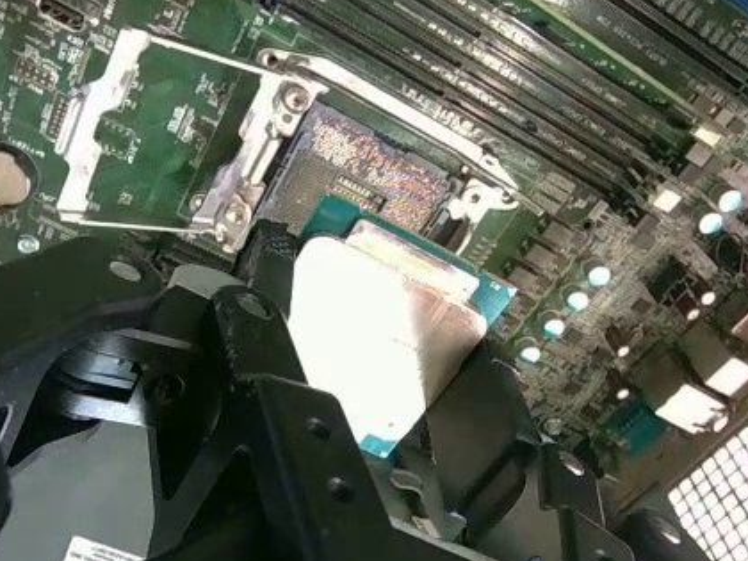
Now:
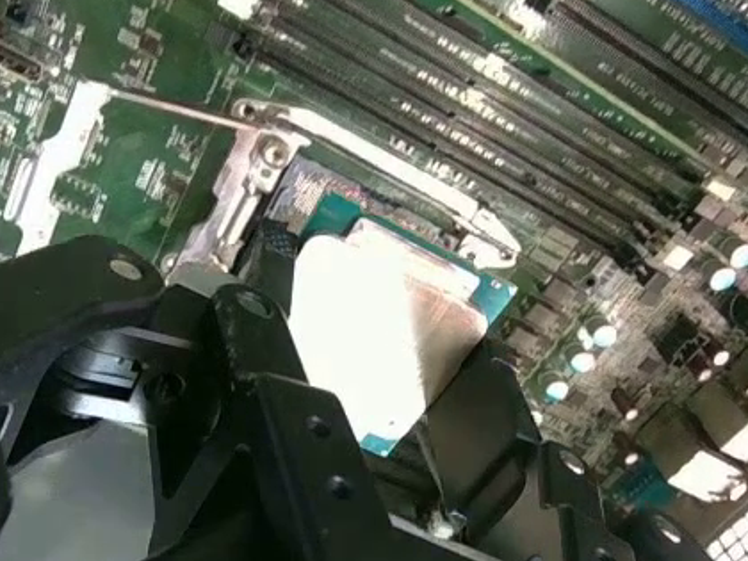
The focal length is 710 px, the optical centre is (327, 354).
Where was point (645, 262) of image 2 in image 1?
[638, 206]
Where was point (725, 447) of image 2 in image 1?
[710, 382]
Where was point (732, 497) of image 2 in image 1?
[715, 429]
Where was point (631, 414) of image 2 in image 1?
[623, 351]
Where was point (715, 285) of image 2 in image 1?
[703, 229]
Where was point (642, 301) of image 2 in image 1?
[635, 244]
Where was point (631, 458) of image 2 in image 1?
[623, 393]
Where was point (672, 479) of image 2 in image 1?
[660, 411]
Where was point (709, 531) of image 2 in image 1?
[692, 460]
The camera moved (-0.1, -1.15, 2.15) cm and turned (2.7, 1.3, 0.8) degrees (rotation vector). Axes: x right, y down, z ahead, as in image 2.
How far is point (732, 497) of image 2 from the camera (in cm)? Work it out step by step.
Same point in image 1: (715, 429)
Lens distortion: small
Corrected for the turn = (715, 429) rotated by (-2.7, -1.3, -0.8) degrees = (698, 457)
Disparity in y = 457 - 497 = -40 px
Pixels from centre = 457 - 354 = 103 px
Depth = (focal length * move down - pixels from centre * move ahead) / disparity = (710 * (-1.15) - 103 * 2.15) / (-40) = (-816.5 - 221.45) / (-40) = -1037.95 / (-40) = 25.9 cm
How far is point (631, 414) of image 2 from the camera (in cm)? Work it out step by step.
Same point in image 1: (623, 351)
Lens distortion: small
Corrected for the turn = (623, 351) rotated by (-2.7, -1.3, -0.8) degrees = (605, 380)
Disparity in y = 380 - 414 = -34 px
Pixels from centre = 380 - 354 = 26 px
Depth = (focal length * move down - pixels from centre * move ahead) / disparity = (710 * (-1.15) - 26 * 2.15) / (-34) = (-816.5 - 55.9) / (-34) = -872.4 / (-34) = 25.7 cm
